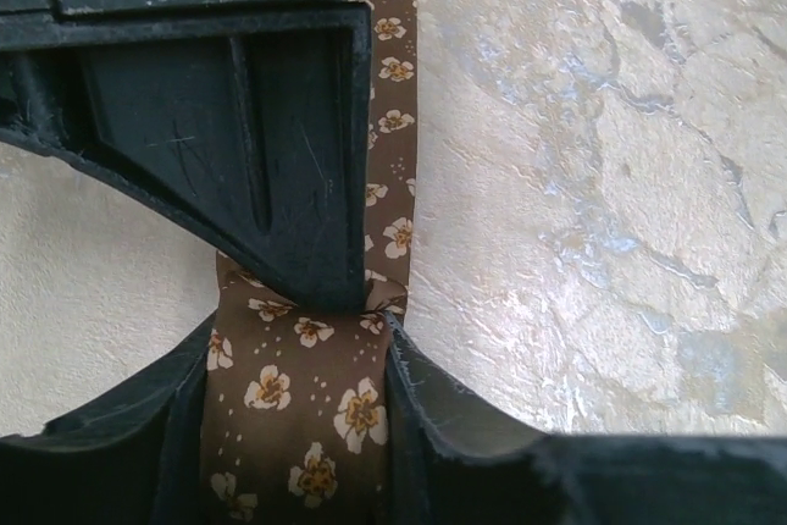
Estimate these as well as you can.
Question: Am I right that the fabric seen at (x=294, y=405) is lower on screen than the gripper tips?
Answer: yes

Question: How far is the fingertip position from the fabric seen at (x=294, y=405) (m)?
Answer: 0.050

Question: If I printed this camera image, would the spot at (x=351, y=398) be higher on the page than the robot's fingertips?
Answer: no

